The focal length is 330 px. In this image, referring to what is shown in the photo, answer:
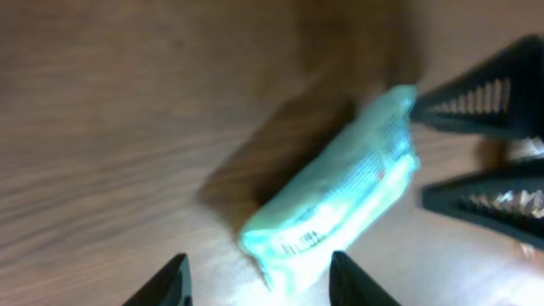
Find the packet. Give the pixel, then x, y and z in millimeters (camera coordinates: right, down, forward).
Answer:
(337, 199), at (33, 24, 169)

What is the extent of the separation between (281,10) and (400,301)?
0.268 m

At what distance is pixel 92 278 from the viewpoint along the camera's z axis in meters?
0.141

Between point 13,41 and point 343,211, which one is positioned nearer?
point 13,41

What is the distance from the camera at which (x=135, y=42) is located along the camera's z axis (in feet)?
0.434

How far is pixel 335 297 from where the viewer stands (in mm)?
90

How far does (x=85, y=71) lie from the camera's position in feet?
0.408

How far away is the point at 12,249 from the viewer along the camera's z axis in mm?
122

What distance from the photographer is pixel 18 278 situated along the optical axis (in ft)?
0.409

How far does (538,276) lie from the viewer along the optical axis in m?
0.528

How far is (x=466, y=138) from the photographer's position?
0.302 meters

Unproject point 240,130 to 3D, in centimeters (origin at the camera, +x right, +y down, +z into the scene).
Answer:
(-1.6, -1.2, 16.8)

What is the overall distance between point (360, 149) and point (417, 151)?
10.8cm

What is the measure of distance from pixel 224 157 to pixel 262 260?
0.056 meters

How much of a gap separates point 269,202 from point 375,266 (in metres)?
0.137

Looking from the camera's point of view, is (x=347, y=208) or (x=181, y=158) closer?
(x=181, y=158)

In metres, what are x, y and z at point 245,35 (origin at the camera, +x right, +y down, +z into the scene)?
(-0.013, -0.057, 0.159)

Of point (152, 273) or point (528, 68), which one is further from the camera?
point (528, 68)
